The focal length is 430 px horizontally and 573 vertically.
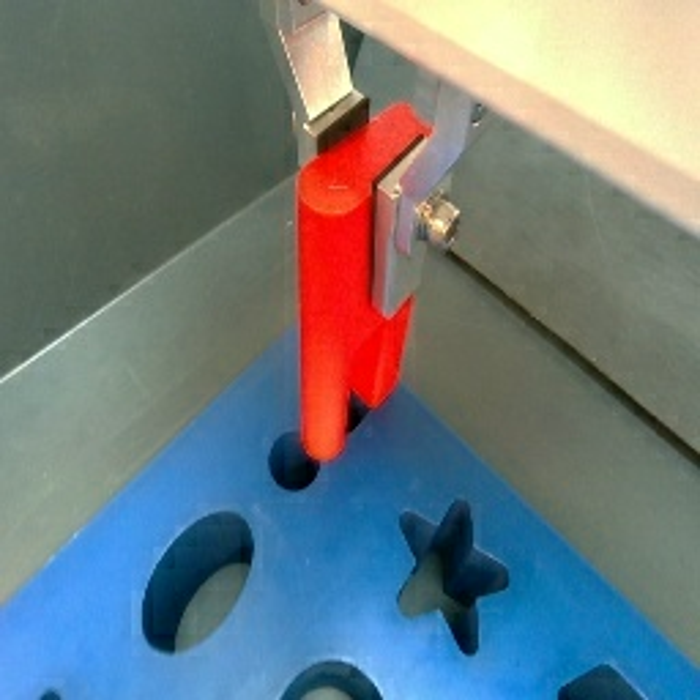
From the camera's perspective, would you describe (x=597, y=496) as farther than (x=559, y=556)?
Yes

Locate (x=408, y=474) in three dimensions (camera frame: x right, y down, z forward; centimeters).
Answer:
(2.9, 4.1, 18.8)

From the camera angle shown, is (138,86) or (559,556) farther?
(138,86)

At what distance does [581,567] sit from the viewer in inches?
6.82

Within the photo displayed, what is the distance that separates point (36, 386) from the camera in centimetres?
25.4

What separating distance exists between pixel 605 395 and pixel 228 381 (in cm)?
24.4

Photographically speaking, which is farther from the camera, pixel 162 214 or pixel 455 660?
pixel 162 214

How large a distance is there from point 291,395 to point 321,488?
0.126 ft

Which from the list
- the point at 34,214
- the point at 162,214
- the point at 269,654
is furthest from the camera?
the point at 162,214

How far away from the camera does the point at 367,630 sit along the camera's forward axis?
0.157 m

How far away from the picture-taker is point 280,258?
31.9cm

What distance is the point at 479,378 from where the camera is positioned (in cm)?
27.9

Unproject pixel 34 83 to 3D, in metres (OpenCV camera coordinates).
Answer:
(-0.163, -0.106, 0.224)

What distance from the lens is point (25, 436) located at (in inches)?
9.35

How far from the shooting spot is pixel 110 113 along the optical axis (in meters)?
0.253

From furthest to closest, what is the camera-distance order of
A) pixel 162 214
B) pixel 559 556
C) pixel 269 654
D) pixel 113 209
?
pixel 162 214, pixel 113 209, pixel 559 556, pixel 269 654

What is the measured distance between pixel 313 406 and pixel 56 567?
0.352 ft

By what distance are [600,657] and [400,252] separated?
0.452ft

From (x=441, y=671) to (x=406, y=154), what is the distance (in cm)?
13.4

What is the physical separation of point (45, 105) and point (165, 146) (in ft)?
0.225

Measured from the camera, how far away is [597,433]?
264 millimetres

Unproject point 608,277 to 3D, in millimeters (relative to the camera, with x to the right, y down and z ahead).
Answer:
(172, -35, 273)

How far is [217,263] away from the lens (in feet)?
1.025
